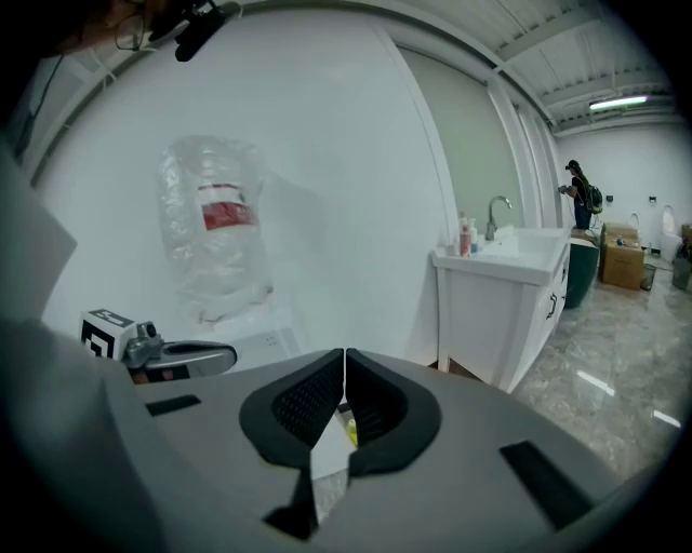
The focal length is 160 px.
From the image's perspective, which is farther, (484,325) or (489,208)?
(489,208)

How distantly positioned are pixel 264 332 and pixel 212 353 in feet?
0.460

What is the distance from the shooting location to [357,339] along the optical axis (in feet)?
2.413

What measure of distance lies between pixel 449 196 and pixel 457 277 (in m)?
0.437

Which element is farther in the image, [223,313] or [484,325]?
[484,325]

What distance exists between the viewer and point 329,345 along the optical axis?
0.703 metres

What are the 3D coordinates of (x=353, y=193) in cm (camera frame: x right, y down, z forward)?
(1.9, -31.9, 62.2)

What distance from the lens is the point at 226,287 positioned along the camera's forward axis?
0.311 metres

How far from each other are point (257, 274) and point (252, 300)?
0.067m

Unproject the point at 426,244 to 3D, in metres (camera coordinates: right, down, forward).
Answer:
(0.381, -0.138, 0.749)

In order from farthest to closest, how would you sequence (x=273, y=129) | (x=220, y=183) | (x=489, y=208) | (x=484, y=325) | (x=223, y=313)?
(x=489, y=208) > (x=484, y=325) > (x=273, y=129) > (x=223, y=313) > (x=220, y=183)

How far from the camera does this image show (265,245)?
0.571m

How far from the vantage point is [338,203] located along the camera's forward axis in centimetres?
61.4

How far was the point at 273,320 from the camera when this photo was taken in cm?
35.0

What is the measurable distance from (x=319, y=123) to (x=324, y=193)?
319 mm

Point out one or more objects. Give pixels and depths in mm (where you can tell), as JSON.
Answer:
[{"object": "bottle", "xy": [215, 233], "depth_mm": 283}, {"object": "white sink cabinet", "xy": [508, 314]}]

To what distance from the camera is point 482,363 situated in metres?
0.602

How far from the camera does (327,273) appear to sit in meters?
0.649
